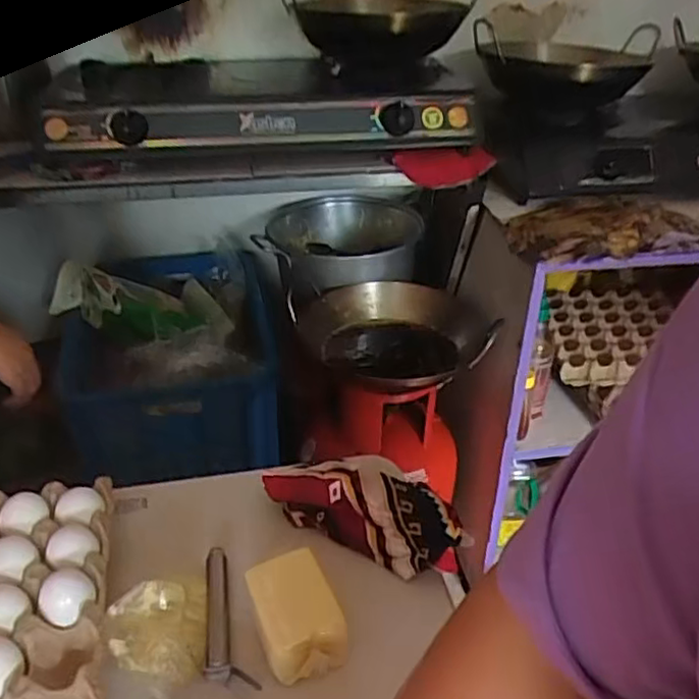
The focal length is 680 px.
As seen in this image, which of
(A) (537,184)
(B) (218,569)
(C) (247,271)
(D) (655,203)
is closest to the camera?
(B) (218,569)

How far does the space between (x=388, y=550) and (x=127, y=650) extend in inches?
8.86

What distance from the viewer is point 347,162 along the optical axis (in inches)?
42.87

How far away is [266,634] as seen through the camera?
20.21 inches

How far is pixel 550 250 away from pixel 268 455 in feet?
2.01

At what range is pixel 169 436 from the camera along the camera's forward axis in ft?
3.83

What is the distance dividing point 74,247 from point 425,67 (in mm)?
867

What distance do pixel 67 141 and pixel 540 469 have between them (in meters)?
1.04

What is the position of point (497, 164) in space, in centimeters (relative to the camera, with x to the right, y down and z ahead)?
(25.6, -31.9, 116.8)

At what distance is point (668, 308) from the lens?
1381 millimetres

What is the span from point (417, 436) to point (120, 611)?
0.81m

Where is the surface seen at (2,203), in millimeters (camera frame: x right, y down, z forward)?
(-524, -221, 1024)

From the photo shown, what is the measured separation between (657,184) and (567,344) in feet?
1.05

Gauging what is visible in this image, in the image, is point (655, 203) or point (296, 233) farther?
point (296, 233)

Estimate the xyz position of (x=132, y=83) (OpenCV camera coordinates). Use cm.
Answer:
(-38.2, -47.0, 119.6)

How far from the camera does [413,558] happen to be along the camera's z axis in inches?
22.91

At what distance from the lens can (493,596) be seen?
31.5 cm

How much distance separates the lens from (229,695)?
19.34 inches

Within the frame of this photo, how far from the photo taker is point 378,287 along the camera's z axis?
127.8 cm

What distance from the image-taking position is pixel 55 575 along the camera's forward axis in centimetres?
52.7

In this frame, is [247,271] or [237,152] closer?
[237,152]

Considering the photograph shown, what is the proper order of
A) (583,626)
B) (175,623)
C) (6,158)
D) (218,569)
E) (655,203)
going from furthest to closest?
(655,203) → (6,158) → (218,569) → (175,623) → (583,626)

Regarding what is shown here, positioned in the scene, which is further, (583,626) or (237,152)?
(237,152)
